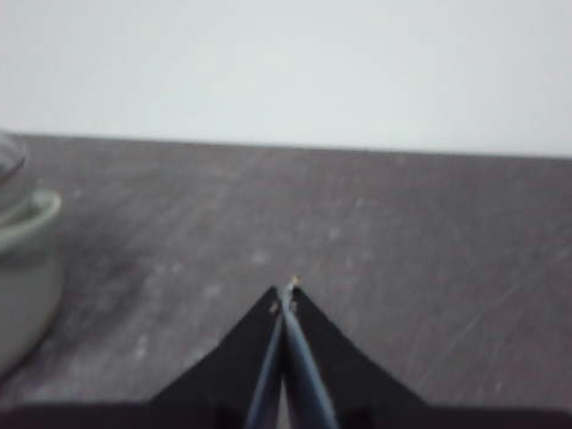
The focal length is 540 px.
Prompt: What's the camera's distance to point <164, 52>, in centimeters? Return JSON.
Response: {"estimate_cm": 79.1}

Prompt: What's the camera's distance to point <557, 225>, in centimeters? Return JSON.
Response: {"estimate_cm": 54.4}

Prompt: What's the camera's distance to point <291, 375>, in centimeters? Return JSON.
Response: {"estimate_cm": 11.1}

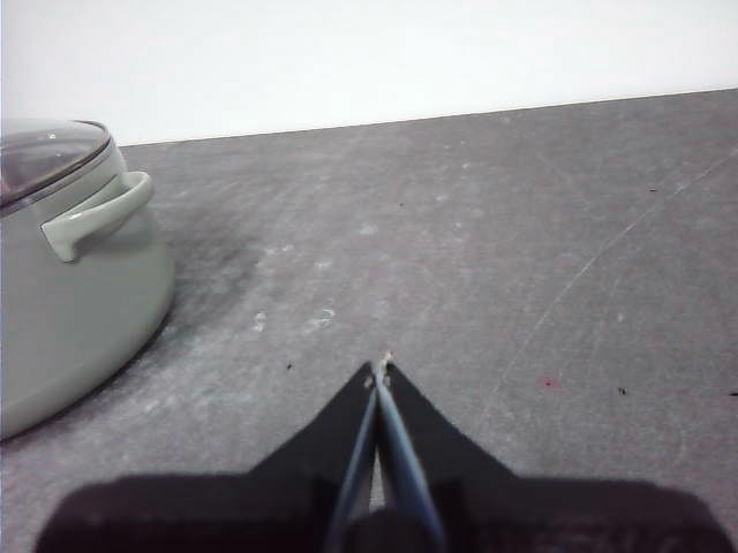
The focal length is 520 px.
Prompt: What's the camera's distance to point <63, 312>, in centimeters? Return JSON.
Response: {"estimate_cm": 29.5}

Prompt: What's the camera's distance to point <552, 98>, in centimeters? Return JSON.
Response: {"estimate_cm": 69.9}

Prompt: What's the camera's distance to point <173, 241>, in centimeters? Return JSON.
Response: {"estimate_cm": 52.5}

